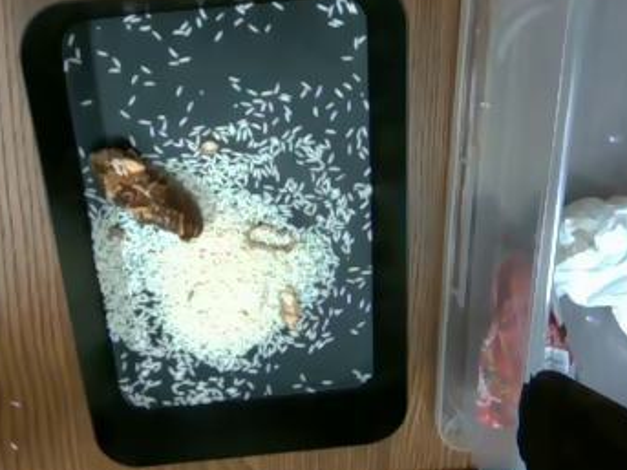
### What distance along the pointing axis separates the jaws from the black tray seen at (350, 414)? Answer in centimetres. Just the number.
21.6

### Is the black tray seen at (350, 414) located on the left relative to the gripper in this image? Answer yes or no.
no

